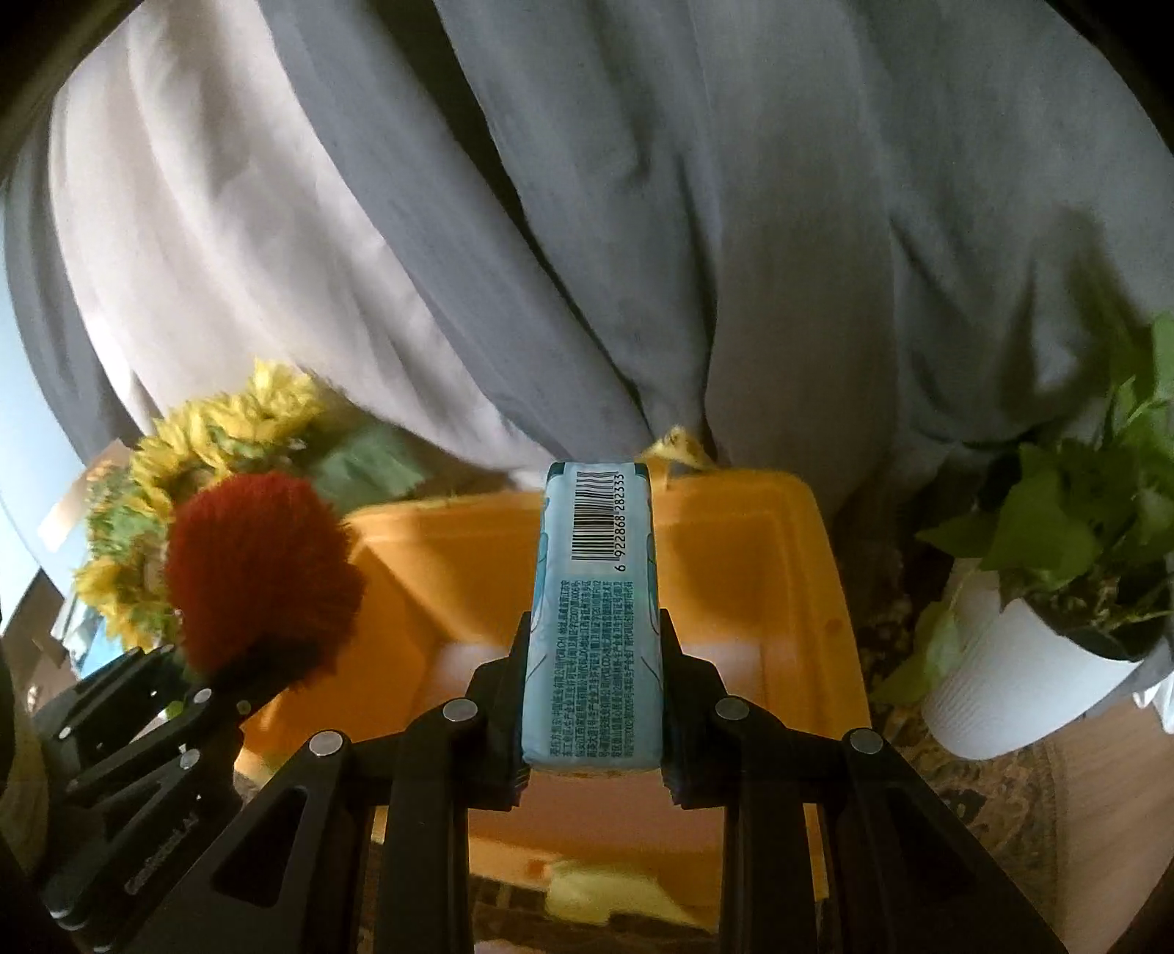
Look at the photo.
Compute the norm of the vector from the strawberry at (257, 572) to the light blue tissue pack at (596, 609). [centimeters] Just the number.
10.3

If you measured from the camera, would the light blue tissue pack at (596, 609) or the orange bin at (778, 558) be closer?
light blue tissue pack

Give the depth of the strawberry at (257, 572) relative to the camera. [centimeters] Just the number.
10.6

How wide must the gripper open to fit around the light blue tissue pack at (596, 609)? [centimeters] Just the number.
2.5

